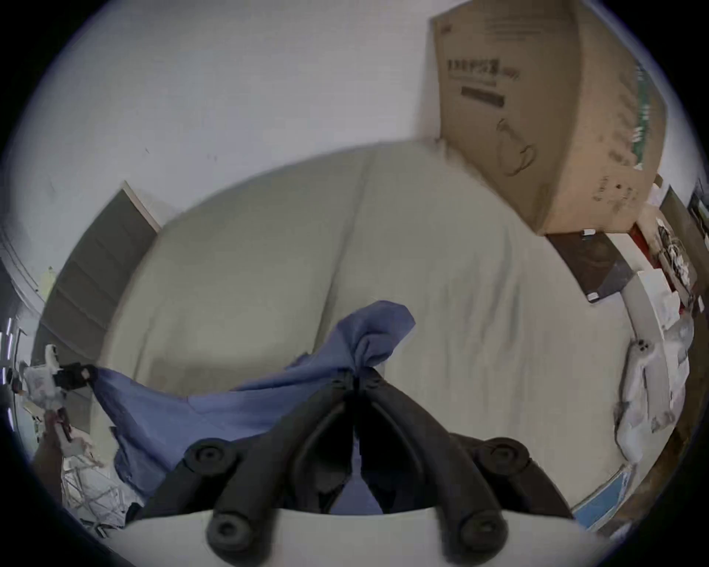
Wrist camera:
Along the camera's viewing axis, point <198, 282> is 40.2 cm out.
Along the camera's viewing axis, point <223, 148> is 61.4 cm out.
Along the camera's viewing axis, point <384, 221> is 37.8 cm out.
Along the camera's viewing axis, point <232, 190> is 71.4 cm out.
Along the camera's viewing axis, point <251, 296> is 33.6 cm out.
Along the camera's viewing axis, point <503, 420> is 16.2 cm out.
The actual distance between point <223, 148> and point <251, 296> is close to 71.8 cm.
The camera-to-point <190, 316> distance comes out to 34.4 cm.
